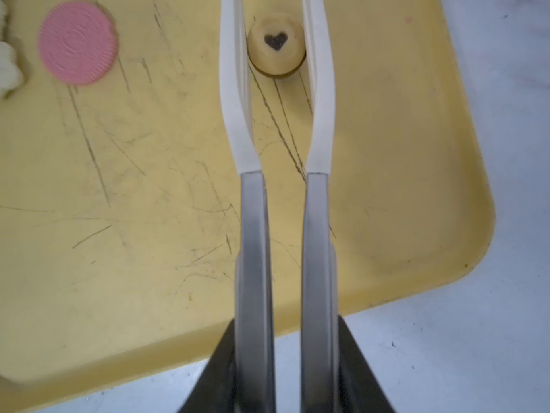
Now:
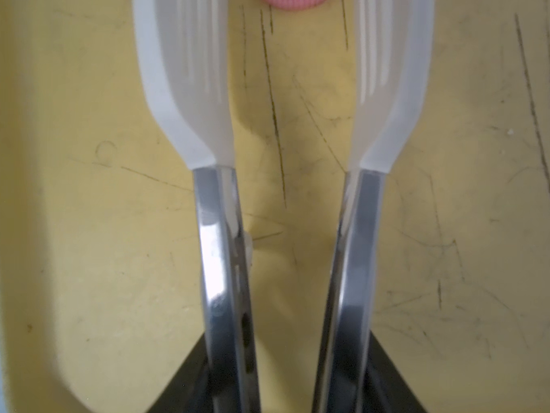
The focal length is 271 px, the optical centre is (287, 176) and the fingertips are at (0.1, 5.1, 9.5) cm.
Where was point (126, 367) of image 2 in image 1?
[25, 341]
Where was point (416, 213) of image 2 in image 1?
[200, 191]
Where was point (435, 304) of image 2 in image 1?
[227, 251]
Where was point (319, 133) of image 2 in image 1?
[122, 152]
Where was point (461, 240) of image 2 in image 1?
[235, 203]
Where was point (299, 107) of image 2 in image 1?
[105, 139]
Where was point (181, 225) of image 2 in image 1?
[43, 235]
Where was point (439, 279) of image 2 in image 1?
[226, 233]
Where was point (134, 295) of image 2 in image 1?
[21, 290]
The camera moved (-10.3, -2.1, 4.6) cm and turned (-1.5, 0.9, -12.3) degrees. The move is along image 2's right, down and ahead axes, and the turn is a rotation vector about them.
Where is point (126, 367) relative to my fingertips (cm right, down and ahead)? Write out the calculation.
In image 1: (25, 341)
Lens distortion: small
Corrected for the turn = (25, 341) rotated by (1.5, -0.9, 12.3) degrees = (-9, 274)
Disparity in x = -9 - 126 = -135 px
Pixels from centre = -9 - 287 = -296 px
Depth = (focal length * move right - pixels from centre * move ahead) / disparity = (271 * (-10.3) - (-296) * 4.6) / (-135) = (-2791.3 - (-1361.6)) / (-135) = -1429.7 / (-135) = 10.6 cm
Right of the camera ≈ -6.3 cm
Down from the camera ≈ 6.9 cm
Offset = (right, down, depth) - fingertips = (-6.3, 6.9, 10.6) - (0.1, 5.1, 9.5) = (-6.4, 1.8, 1.1) cm
If I closed now, would that point be between the fingertips? no
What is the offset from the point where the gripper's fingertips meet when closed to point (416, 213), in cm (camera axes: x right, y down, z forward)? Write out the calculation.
In image 1: (200, 191)
Lens distortion: small
Corrected for the turn = (200, 191) rotated by (1.5, -0.9, 12.3) degrees = (195, 165)
Disparity in x = 195 - 416 = -221 px
Pixels from centre = 195 - 287 = -92 px
Depth = (focal length * move right - pixels from centre * move ahead) / disparity = (271 * (-10.3) - (-92) * 4.6) / (-221) = (-2791.3 - (-423.2)) / (-221) = -2368.1 / (-221) = 10.7 cm
Right of the camera = (x - centre x) * depth / focal length = (416 - 287) * 10.7 / 271 = 5.1 cm
Down from the camera = (y - centre y) * depth / focal length = (213 - 176) * 10.7 / 271 = 1.5 cm
Offset = (right, down, depth) - fingertips = (5.1, 1.5, 10.7) - (0.1, 5.1, 9.5) = (5.0, -3.6, 1.2) cm
If I closed now, would that point be between the fingertips? no
